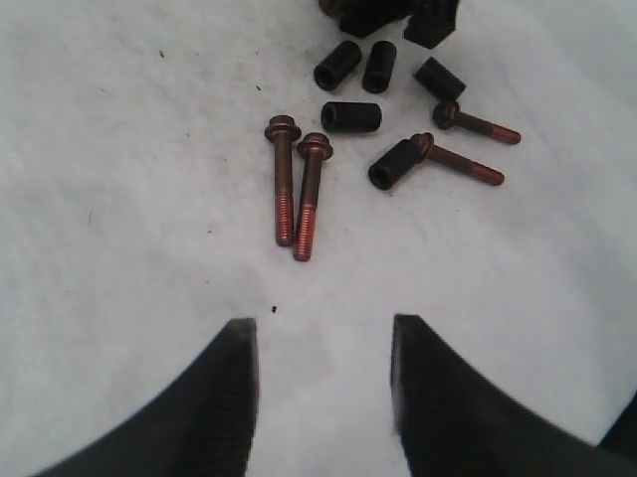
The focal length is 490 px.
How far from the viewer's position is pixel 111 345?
195mm

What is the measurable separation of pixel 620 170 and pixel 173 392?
1.376 feet

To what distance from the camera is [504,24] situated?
43.0 centimetres

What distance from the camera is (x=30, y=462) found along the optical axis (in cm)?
16.8

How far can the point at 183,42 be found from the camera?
0.28 m

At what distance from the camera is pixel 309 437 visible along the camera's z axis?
210mm

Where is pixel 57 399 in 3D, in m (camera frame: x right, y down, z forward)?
(-0.095, 0.066, 0.180)

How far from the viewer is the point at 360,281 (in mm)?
254

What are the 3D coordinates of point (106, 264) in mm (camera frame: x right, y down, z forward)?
(-89, 20, 208)

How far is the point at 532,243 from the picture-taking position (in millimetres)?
320

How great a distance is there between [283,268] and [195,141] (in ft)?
0.26

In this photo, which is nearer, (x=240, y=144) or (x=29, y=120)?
(x=29, y=120)

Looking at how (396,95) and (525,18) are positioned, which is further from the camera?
(525,18)

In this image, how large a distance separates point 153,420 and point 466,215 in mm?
262

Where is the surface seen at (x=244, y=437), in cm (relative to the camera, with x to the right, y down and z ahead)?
(-1.6, 4.6, 10.3)

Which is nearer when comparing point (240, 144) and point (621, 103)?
point (240, 144)

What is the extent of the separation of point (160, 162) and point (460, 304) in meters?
0.18

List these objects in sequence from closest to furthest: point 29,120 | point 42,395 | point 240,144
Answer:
point 42,395 < point 29,120 < point 240,144

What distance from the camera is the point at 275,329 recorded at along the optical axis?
22.4cm

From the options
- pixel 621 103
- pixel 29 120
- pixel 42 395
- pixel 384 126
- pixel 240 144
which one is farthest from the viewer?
pixel 621 103

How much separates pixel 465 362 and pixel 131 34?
251 millimetres

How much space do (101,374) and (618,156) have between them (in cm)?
41.0

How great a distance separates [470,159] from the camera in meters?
0.33
